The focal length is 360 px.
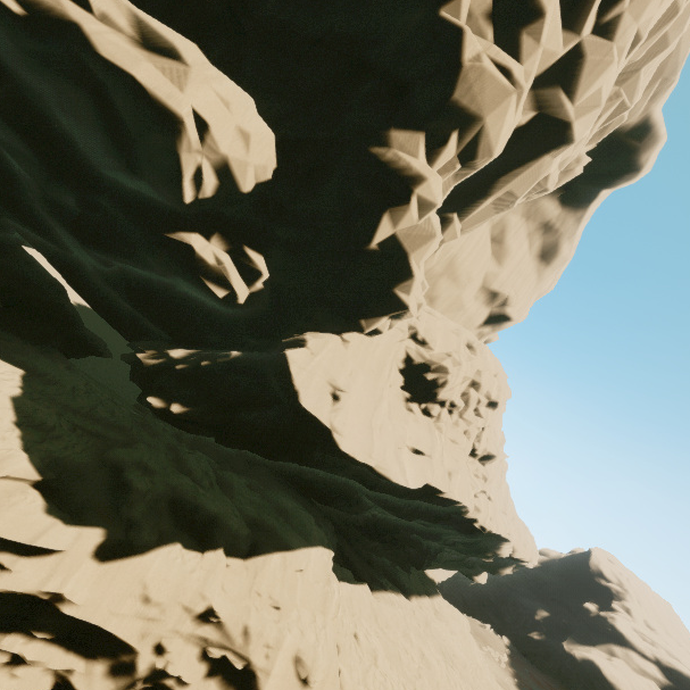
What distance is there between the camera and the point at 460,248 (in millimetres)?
21891

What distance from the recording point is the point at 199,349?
48.8 ft

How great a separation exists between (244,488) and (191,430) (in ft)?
19.8

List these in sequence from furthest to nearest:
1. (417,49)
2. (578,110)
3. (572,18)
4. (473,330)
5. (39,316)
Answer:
(473,330) > (39,316) > (578,110) > (572,18) > (417,49)

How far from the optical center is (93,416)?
45.0 ft

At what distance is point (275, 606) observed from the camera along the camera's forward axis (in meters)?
11.6

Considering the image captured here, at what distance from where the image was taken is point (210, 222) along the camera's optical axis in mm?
11838

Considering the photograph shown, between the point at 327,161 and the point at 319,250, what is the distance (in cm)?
303

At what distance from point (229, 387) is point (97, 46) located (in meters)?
8.80

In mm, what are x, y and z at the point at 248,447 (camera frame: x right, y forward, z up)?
(-2932, 11070, -3125)

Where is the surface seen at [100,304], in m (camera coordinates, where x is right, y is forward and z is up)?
(-10.78, 16.33, 1.78)

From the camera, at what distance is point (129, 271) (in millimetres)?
14628

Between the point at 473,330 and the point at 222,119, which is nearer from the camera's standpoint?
the point at 222,119

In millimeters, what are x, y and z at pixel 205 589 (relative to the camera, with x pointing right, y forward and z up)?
(-4028, 10450, -7062)

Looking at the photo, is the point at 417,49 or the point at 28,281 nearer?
the point at 417,49

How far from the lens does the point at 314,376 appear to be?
12233mm

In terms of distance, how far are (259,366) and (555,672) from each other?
59096 mm

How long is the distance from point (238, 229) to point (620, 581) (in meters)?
76.3

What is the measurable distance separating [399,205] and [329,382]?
6557 mm

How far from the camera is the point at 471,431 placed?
17025mm

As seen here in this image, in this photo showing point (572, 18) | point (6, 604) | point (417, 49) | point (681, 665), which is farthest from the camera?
point (681, 665)

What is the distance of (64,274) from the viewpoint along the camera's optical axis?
15.9 meters

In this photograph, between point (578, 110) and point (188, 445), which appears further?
point (188, 445)
